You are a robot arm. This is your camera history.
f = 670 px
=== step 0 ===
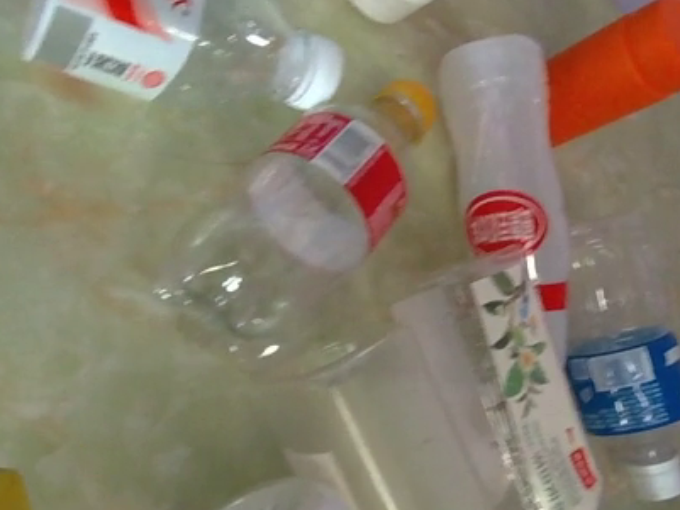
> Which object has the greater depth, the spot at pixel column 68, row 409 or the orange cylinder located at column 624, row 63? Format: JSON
{"answer": "orange cylinder located at column 624, row 63"}
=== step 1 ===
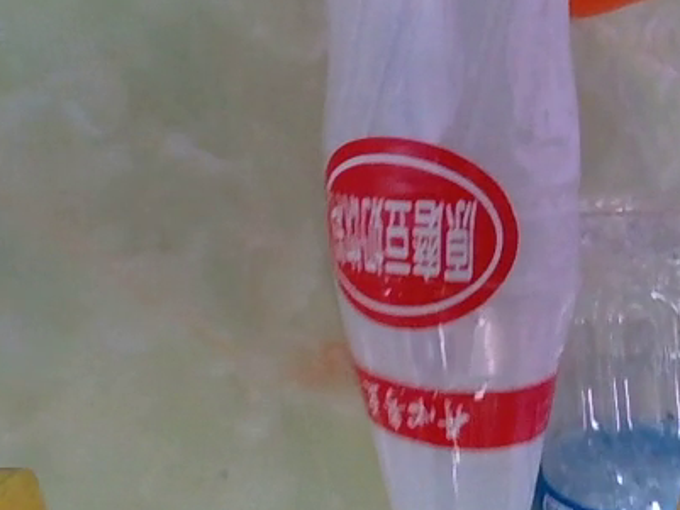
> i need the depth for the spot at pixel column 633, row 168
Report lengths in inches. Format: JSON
{"answer_in": 8.7}
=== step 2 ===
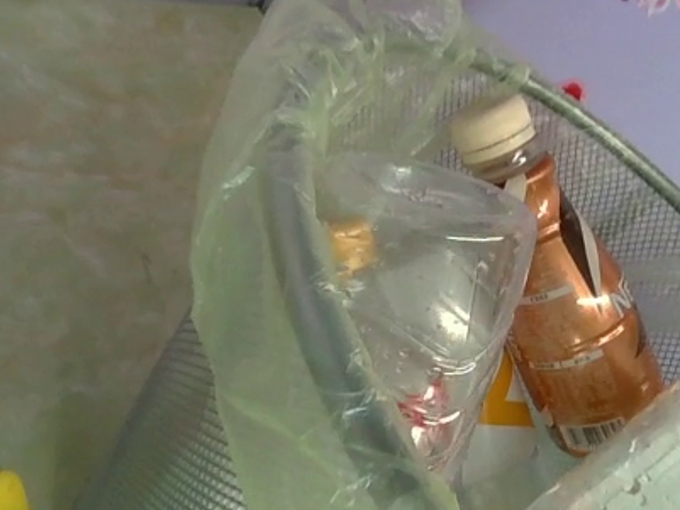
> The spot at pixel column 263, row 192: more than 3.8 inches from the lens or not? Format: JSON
{"answer": true}
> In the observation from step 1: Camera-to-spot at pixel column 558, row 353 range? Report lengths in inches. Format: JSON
{"answer_in": 5.5}
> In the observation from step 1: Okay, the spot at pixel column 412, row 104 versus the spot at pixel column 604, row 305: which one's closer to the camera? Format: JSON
{"answer": "spot at pixel column 412, row 104"}
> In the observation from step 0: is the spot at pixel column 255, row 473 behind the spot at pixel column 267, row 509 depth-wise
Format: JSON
{"answer": true}
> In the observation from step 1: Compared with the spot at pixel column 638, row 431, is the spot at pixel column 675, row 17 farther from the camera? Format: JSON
{"answer": true}
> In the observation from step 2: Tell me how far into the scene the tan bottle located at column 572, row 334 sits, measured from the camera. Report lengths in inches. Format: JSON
{"answer_in": 10.8}
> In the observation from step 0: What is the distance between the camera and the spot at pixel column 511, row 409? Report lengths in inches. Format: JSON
{"answer_in": 11.1}
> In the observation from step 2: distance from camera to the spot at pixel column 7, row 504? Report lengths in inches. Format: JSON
{"answer_in": 3.5}
